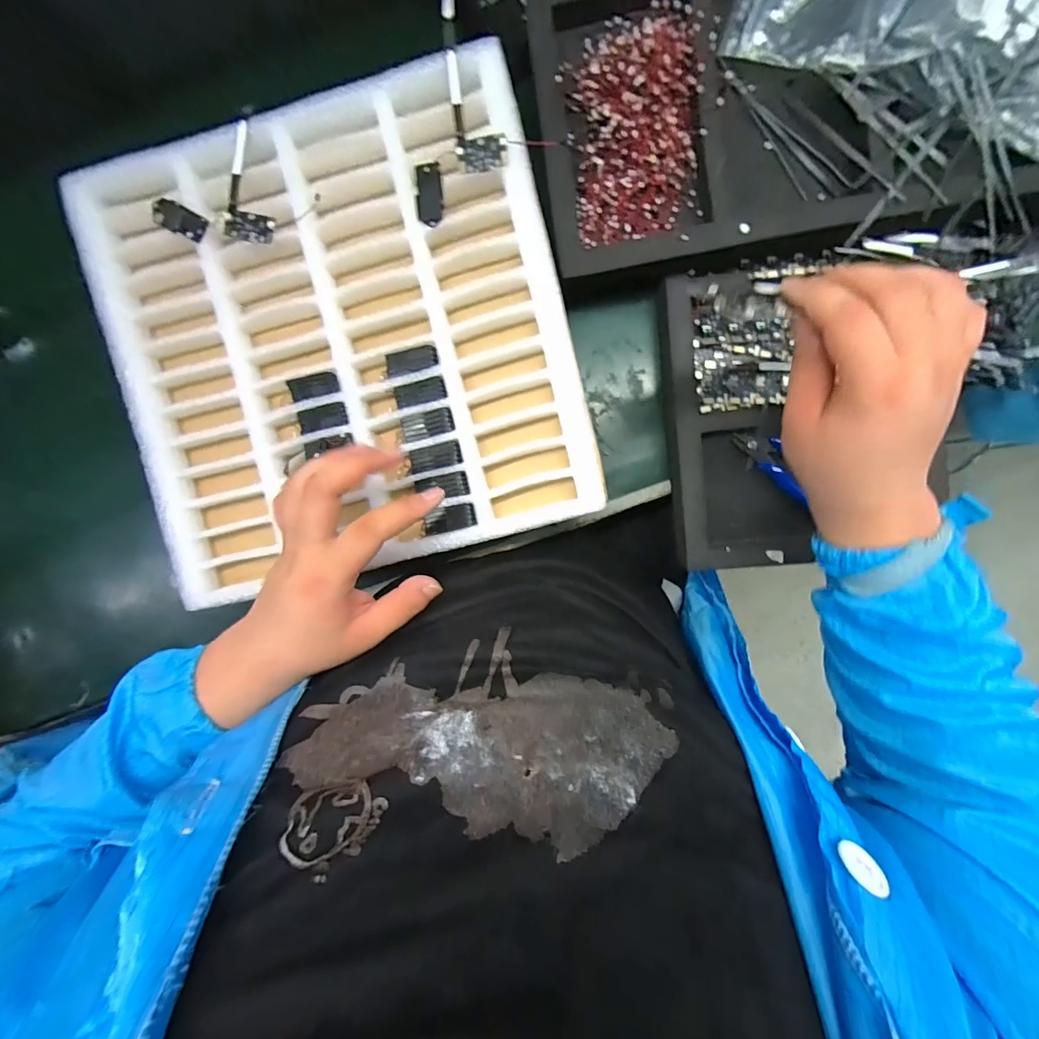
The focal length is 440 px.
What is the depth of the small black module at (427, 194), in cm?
31.7
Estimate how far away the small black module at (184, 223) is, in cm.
32.8
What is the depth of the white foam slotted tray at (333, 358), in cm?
34.4
